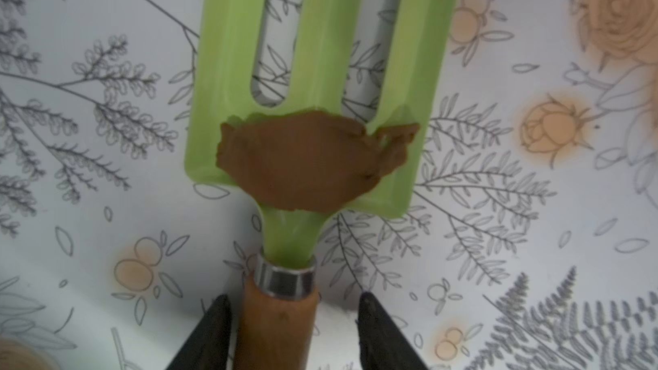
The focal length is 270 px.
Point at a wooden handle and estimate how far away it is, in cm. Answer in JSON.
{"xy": [273, 342], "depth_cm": 7.8}
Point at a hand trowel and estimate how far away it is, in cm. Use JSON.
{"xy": [323, 36], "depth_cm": 7.3}
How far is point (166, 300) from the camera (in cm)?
9.4
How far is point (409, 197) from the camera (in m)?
0.083
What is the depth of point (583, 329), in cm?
10.5
